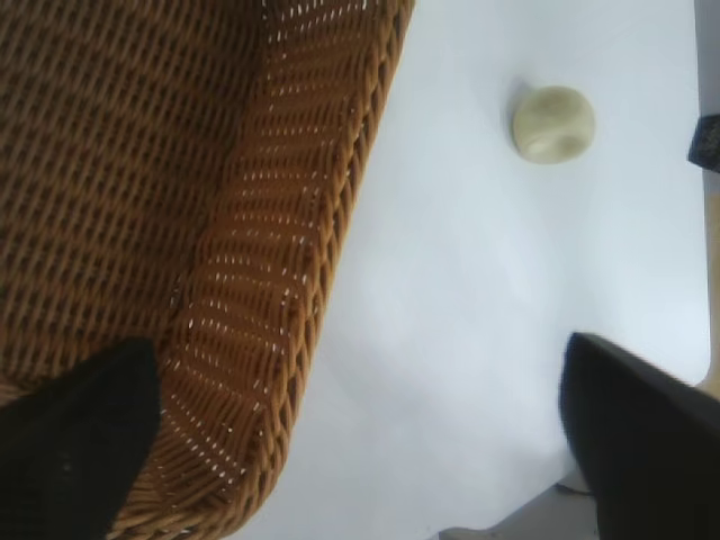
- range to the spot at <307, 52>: 302mm
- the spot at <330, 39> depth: 294mm
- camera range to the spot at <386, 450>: 413mm
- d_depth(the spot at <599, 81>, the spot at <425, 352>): 94mm
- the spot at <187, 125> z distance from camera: 297mm
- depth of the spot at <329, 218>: 251mm
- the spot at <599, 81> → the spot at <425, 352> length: 292mm
